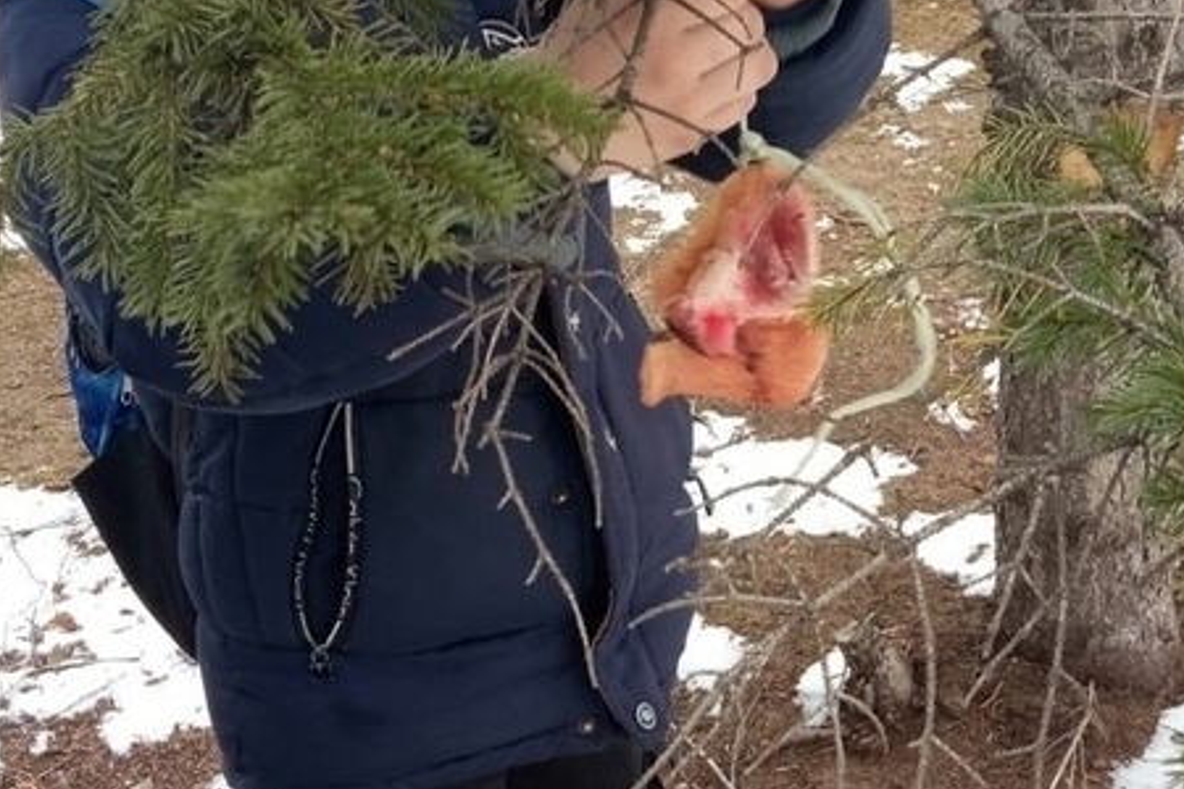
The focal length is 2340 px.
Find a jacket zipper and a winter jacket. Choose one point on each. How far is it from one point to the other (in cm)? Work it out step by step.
Jacket zipper: pixel (311, 537), depth ≈ 159.1 cm
Winter jacket: pixel (419, 493), depth ≈ 160.1 cm
Offset in the image plane ≈ 7.8 cm
Depth offset = 160.1 - 159.1 = 1.0 cm
Distance = √(offset in the image plane² + depth offset²) = √(7.8² + 1.0²) = 7.9 cm
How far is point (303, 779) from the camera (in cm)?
162.8
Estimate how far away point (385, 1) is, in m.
1.214
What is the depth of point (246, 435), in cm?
159.5
